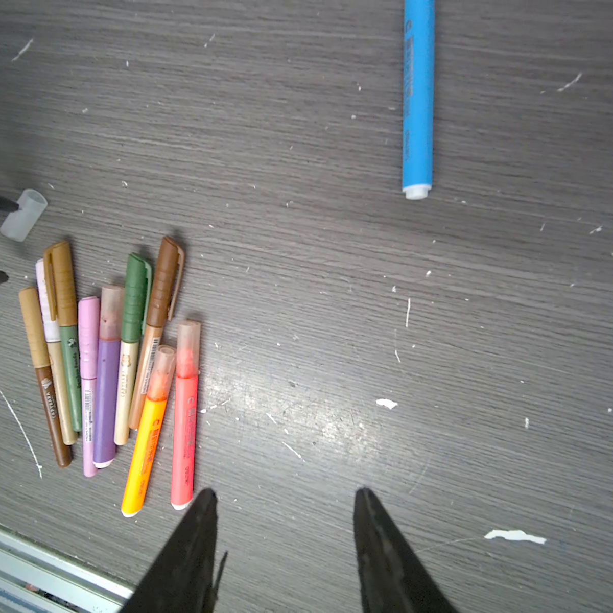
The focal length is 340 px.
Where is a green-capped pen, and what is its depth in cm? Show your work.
Location: (137, 266)
Endpoints: (124, 444), (140, 257)
Apparent span = sqrt((140 - 124)^2 + (444 - 257)^2) = 188 px
Actual span ≈ 13.6 cm
Distance from the camera = focal length * actual span / apparent span = 340 * 13.6 / 188 = 24.6 cm
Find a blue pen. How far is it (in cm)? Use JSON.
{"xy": [417, 151], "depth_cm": 18.6}
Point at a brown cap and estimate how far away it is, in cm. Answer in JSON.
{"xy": [28, 295], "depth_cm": 26.3}
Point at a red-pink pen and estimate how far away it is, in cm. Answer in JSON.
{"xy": [188, 333], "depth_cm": 23.6}
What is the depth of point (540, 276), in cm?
19.2
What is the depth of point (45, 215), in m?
0.265
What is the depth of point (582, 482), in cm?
20.2
